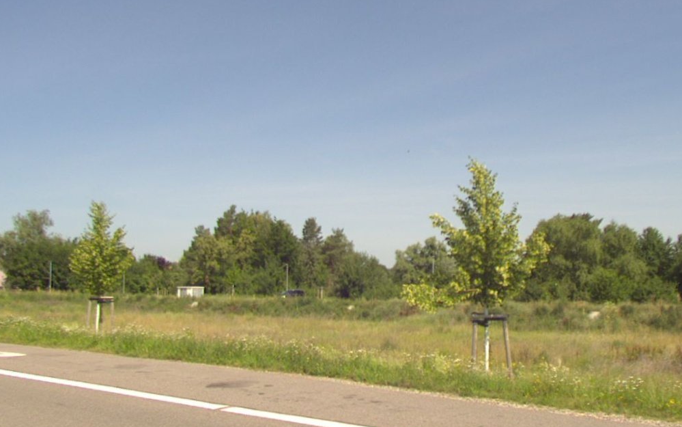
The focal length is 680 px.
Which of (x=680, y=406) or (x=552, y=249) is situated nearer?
(x=552, y=249)

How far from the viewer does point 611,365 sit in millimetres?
30881

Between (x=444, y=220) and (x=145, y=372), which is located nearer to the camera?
(x=145, y=372)

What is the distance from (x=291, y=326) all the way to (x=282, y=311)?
16.7 meters

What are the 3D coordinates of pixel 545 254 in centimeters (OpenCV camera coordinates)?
(341, 66, 1129)

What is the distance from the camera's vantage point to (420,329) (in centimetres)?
5479

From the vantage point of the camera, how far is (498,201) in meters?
11.8

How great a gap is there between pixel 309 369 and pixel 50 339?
8667mm

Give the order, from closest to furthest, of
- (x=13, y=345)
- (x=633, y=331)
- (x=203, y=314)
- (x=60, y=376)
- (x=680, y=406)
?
(x=60, y=376) → (x=13, y=345) → (x=680, y=406) → (x=633, y=331) → (x=203, y=314)

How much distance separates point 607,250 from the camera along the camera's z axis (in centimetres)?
7531

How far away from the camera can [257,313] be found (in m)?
71.8

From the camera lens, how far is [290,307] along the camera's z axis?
7064cm

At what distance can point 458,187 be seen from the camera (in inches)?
482

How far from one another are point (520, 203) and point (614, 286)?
57.2 m

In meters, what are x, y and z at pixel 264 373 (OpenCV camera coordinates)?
(-1.33, 2.72, 11.75)

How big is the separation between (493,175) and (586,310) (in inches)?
1709

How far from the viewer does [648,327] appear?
47.6 m

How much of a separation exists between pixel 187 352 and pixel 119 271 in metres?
7.62

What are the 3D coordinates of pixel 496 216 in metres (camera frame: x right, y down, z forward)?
(2.64, 0.06, 11.55)

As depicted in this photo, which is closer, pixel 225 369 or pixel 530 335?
pixel 225 369

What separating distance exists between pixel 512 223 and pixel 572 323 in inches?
1667

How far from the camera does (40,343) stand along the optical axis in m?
17.0

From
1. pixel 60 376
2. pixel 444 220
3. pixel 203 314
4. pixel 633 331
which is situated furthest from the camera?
pixel 203 314
